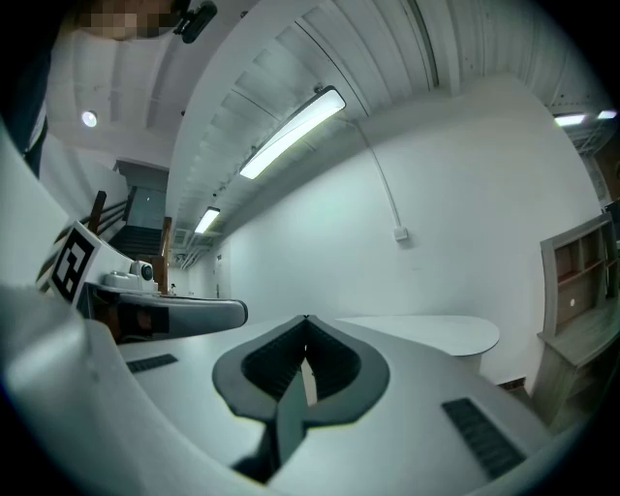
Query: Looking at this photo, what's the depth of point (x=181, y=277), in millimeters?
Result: Maybe 4919 millimeters.
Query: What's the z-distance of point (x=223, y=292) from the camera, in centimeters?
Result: Looks like 301.2 centimeters.
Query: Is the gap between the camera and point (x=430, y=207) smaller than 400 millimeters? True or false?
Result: false
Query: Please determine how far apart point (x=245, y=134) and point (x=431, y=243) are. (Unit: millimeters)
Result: That's roughly 1873 millimeters.
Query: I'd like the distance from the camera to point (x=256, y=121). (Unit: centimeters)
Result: It's about 109.9 centimeters away.
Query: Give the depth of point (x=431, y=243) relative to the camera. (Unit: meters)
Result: Around 0.795 meters.
